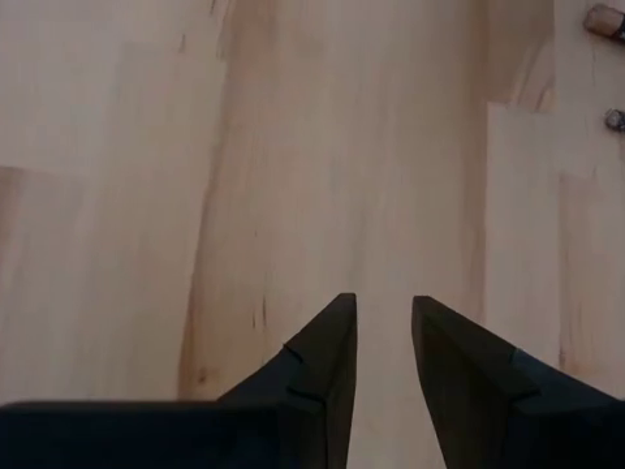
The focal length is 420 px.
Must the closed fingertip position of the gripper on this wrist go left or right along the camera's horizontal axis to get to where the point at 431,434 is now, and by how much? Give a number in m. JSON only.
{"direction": "right", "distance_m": 0.036}

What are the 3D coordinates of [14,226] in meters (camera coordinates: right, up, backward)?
(-0.114, 0.003, -0.170)

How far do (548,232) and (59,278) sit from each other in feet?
0.766

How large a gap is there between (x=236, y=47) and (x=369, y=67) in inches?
2.61

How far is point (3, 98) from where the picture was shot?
0.178 meters

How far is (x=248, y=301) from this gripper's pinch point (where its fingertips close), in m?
0.088

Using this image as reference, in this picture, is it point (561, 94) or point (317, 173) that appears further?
point (561, 94)

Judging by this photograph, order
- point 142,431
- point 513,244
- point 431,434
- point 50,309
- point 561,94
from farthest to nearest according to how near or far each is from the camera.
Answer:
point 561,94 > point 513,244 > point 431,434 > point 50,309 > point 142,431

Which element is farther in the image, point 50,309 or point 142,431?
point 50,309

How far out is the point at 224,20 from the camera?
0.667ft

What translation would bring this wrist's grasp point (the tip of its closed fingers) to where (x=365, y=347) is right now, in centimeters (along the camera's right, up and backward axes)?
(0.6, -3.1, -8.1)

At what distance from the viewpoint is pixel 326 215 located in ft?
0.645

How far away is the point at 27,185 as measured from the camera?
0.569ft

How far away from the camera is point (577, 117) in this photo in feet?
0.784

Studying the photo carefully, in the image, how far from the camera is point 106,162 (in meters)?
0.181

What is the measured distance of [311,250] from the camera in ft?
0.630

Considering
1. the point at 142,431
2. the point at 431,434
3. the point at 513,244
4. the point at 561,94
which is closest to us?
the point at 142,431

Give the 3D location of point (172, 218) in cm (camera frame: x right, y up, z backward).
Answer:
(-5.9, 0.7, -18.2)

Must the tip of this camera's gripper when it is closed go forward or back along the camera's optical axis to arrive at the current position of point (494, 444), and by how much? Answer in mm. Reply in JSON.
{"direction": "back", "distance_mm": 48}

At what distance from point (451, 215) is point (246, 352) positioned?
0.389ft

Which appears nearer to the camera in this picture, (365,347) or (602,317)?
(365,347)

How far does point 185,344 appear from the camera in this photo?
175mm

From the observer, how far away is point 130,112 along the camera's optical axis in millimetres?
187

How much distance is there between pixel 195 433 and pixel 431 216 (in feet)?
0.616

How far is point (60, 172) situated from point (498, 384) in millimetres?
180

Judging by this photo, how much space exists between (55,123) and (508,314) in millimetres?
224

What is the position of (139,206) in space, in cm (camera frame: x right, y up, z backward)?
(-7.1, 1.2, -18.1)
